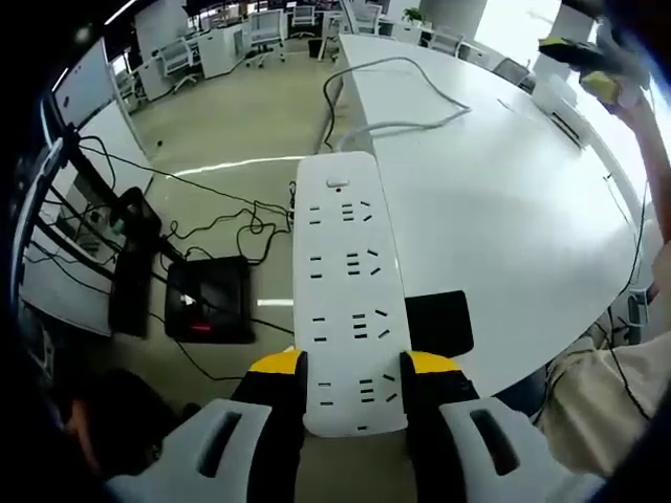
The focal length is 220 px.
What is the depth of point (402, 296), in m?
0.140
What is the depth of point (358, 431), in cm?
9.9
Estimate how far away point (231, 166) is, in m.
1.160
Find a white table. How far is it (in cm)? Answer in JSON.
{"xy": [503, 199], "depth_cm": 22.3}
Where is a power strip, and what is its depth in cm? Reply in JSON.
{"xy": [351, 288], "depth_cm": 14.0}
